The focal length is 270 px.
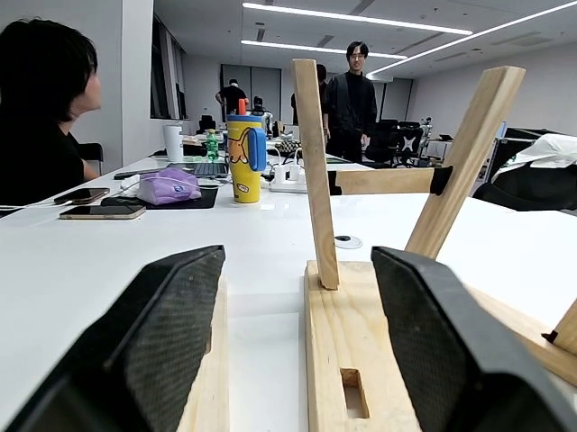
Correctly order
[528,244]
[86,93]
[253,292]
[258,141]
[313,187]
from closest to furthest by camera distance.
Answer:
[313,187] < [253,292] < [528,244] < [258,141] < [86,93]

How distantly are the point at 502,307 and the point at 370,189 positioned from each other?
0.609 feet

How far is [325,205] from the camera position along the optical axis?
0.259 metres

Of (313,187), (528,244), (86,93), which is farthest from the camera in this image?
(86,93)

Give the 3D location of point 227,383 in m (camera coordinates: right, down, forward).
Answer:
(-0.049, 0.109, 0.200)

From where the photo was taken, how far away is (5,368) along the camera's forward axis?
208mm

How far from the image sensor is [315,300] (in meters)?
0.268

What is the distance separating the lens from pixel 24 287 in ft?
1.026

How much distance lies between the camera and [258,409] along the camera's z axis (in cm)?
18.6

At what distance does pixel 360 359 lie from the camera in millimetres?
203

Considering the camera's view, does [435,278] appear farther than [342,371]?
No

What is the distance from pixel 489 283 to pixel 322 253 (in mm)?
243

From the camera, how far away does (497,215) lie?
2.142 ft

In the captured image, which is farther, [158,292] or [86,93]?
[86,93]

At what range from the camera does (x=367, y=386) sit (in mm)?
183

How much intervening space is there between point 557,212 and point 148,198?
102.1 centimetres

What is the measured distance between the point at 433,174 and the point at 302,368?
217 millimetres

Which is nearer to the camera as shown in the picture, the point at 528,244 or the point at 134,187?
the point at 528,244

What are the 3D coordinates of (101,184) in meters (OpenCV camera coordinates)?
(-0.580, -0.153, 0.824)

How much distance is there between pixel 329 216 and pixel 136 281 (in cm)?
21.0

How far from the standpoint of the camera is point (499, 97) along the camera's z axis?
235mm

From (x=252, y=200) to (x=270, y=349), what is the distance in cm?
51.6

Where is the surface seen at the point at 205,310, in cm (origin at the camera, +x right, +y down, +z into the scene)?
(-2.7, 2.3, 8.4)
